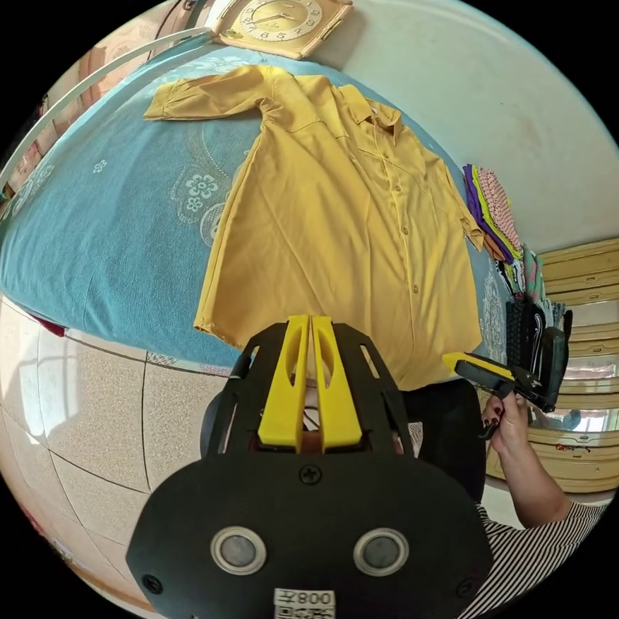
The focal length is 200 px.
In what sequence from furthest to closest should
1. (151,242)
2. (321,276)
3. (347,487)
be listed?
(321,276), (151,242), (347,487)

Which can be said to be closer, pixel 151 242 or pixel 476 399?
pixel 151 242

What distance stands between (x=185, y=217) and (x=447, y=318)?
46.8cm

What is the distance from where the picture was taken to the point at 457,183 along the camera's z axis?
0.569 metres

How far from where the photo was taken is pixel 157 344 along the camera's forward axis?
0.547 ft

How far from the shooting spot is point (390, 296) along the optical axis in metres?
0.286

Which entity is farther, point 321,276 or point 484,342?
point 484,342

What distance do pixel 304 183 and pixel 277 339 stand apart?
22.9cm

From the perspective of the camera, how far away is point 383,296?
27.9 cm

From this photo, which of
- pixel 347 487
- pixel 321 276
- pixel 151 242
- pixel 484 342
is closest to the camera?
pixel 347 487

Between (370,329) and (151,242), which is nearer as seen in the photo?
(151,242)

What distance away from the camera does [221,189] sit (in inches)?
7.84

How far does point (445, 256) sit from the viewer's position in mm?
393

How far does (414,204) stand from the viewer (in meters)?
0.370

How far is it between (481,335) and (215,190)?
2.384 ft

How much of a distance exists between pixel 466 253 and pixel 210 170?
62.4 cm

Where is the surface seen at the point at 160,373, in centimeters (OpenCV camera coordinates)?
(-52.2, 21.2, 55.2)

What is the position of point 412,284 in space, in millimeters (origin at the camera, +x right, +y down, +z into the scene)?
(177, -46, 315)

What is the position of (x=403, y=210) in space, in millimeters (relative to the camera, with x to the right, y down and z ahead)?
(183, -196, 339)

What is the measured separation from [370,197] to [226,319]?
0.282 m

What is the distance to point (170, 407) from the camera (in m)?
0.547

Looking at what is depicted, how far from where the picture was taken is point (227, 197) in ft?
0.661

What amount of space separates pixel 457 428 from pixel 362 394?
1.632 feet
